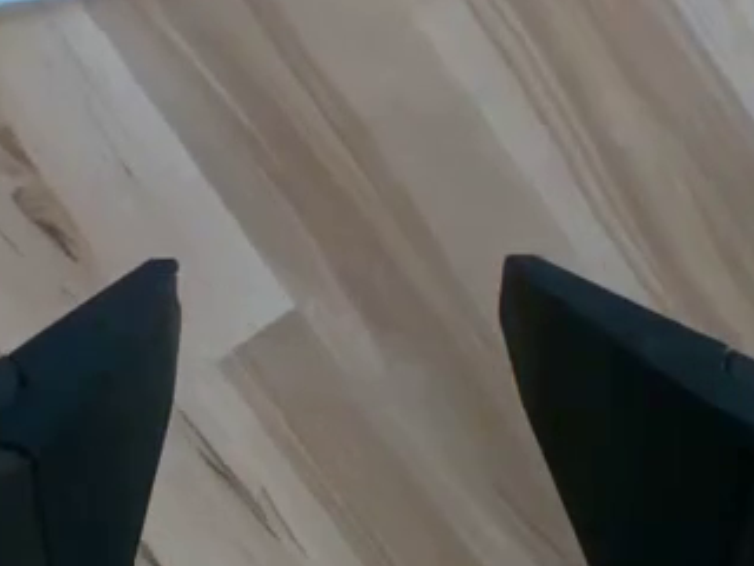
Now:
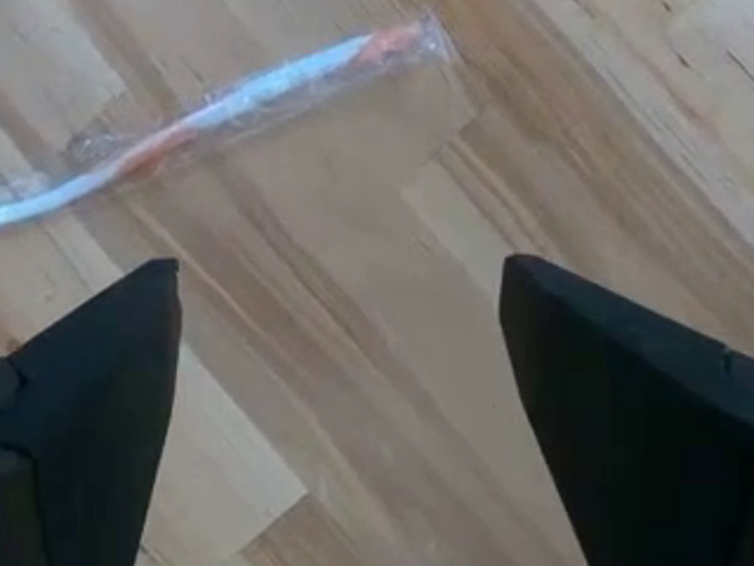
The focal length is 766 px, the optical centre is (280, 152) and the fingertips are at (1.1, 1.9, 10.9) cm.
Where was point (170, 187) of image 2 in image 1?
out of view
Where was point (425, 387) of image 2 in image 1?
[423, 217]
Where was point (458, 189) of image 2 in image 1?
[476, 24]
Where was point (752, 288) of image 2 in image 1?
[746, 157]
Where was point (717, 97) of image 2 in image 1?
out of view
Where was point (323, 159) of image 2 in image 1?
out of view
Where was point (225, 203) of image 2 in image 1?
[239, 8]
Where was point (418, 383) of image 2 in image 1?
[416, 212]
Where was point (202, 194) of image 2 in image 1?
out of view
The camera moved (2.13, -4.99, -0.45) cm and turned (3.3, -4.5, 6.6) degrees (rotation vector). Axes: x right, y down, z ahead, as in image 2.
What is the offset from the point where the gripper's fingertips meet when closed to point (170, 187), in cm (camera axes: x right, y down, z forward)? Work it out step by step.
In image 1: out of view, so can't triangulate
Depth ≈ 26.4 cm
Right of the camera = (x - centre x) × depth / focal length = (170 - 280) × 26.4 / 766 = -3.8 cm
Down from the camera = (y - centre y) × depth / focal length = (187 - 152) × 26.4 / 766 = 1.2 cm
Offset = (right, down, depth) - fingertips = (-3.8, 1.2, 26.4) - (1.1, 1.9, 10.9) = (-4.9, -0.7, 15.5) cm
Between the fingers? no
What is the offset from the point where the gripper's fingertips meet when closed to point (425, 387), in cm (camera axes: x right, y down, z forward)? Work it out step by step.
In image 1: (423, 217)
Lens distortion: small
With the camera's turn undone = (423, 217) rotated by (-3.3, 4.5, -6.6) degrees = (497, 242)
Shift in y = 242 - 387 = -145 px
Pixels from centre = 242 - 152 = 90 px
Depth = (focal length × move down - pixels from centre × move ahead) / shift = (766 × (-4.99) - 90 × (-0.45)) / (-145) = (-3822.34 - (-40.5)) / (-145) = -3781.84 / (-145) = 26.1 cm
Right of the camera = (x - centre x) × depth / focal length = (425 - 280) × 26.1 / 766 = 4.9 cm
Down from the camera = (y - centre y) × depth / focal length = (387 - 152) × 26.1 / 766 = 8.0 cm
Offset = (right, down, depth) - fingertips = (4.9, 8.0, 26.1) - (1.1, 1.9, 10.9) = (3.8, 6.1, 15.2) cm
Between the fingers? no
